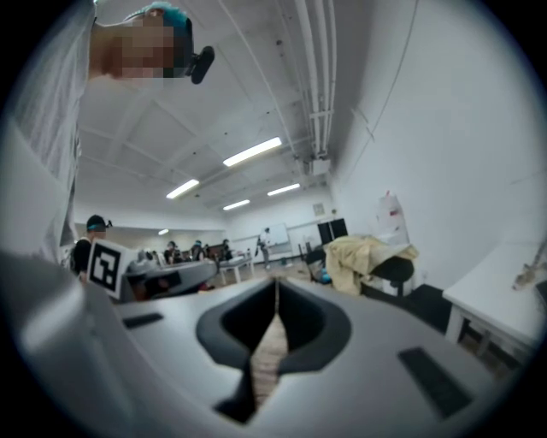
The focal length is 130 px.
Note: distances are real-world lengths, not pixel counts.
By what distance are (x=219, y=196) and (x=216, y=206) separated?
499mm

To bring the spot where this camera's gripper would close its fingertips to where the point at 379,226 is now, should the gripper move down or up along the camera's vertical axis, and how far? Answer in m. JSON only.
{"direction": "down", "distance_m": 0.093}

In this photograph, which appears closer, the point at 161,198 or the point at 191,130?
the point at 191,130

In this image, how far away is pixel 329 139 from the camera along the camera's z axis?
3284 mm

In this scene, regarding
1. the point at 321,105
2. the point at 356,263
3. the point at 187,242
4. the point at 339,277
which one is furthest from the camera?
the point at 187,242

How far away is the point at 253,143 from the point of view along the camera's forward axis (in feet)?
10.469

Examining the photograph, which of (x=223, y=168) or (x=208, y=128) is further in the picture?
(x=223, y=168)

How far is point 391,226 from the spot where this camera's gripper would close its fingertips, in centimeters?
184.4

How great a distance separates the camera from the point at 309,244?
5.052 metres

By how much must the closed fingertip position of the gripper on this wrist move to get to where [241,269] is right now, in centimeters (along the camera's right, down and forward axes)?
(-165.1, 245.7, 551.5)

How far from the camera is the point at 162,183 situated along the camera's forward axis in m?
3.515

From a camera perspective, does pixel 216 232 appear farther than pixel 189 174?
Yes

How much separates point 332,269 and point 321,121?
8.114 feet

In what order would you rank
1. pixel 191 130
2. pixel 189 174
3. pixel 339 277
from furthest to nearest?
1. pixel 189 174
2. pixel 191 130
3. pixel 339 277

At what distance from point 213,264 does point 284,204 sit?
575.9 cm

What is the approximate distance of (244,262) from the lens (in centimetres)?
320.6

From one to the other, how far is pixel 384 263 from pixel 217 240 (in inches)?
259.03

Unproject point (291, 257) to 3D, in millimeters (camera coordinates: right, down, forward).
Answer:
(678, 1931, 5741)

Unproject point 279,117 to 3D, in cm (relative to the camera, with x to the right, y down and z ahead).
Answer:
(4.3, -222.0, 253.3)

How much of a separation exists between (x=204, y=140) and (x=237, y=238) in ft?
15.456

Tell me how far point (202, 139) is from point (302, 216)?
4630mm

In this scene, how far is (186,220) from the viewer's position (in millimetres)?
4543

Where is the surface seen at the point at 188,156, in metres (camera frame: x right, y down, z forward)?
(-2.440, -1.622, 2.963)

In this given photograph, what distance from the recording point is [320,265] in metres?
3.304

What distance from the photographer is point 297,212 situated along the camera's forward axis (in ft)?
18.793

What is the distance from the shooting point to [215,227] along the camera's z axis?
5773 mm

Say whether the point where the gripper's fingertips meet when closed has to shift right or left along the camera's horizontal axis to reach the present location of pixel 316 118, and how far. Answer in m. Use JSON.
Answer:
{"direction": "right", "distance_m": 0.629}
